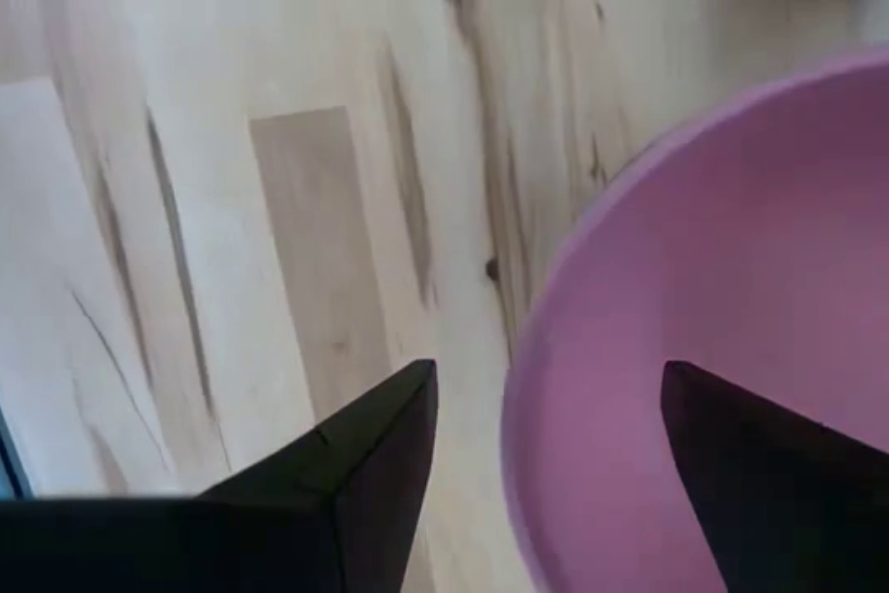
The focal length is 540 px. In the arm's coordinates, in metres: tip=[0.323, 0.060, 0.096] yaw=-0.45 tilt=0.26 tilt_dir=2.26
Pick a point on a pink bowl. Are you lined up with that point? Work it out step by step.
Pink bowl: at (797, 252)
Spot straight below the gripper: (596, 281)
Error right in the image ≈ 0.067 m
Error up in the image ≈ 0.015 m
Image right, in the arm's axes = (cos(yaw), sin(yaw)) = (cos(-0.45), sin(-0.45)) = (0.900, -0.435)
Image up, in the arm's axes = (-sin(yaw), cos(yaw)) = (0.435, 0.900)
Move = error right × image right + error up × image up = 0.067 × (0.900, -0.435) + 0.015 × (0.435, 0.900) = (0.067, -0.016) m
Target = tip + move = (0.323, 0.060) + (0.067, -0.016) = (0.390, 0.044) m
Distance to move = √(0.067² + (-0.016)²) = 0.069 m
Lined up (within 0.02 m)? 0.069 ≥ 0.02, so no
